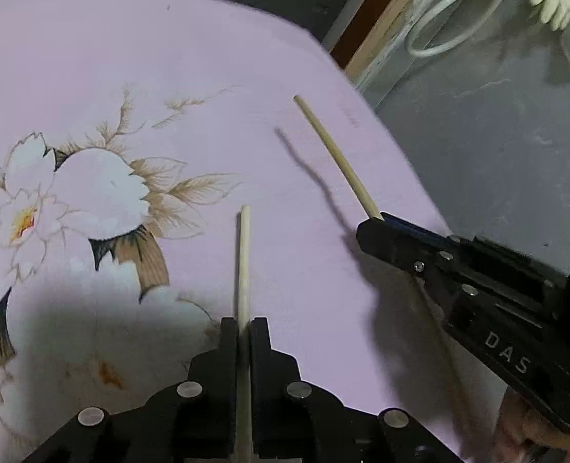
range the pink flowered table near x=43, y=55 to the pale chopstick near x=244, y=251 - 19.2 centimeters
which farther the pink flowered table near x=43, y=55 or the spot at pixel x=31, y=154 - the pink flowered table near x=43, y=55
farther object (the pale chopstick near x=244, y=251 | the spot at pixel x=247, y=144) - the spot at pixel x=247, y=144
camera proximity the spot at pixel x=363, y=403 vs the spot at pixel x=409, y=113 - the spot at pixel x=363, y=403
